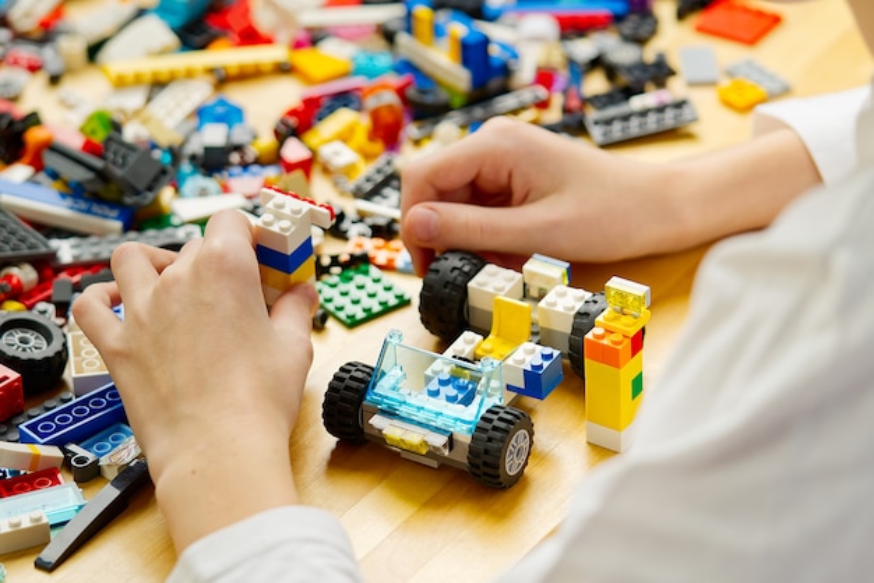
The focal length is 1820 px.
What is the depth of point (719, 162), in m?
0.71
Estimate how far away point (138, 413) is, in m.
0.58
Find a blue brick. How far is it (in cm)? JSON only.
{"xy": [76, 419], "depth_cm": 62.1}
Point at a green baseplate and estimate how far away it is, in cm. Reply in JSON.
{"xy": [359, 294], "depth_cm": 68.4}
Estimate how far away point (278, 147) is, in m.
0.78
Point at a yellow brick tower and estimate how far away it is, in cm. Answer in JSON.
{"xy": [616, 364], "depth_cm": 59.1}
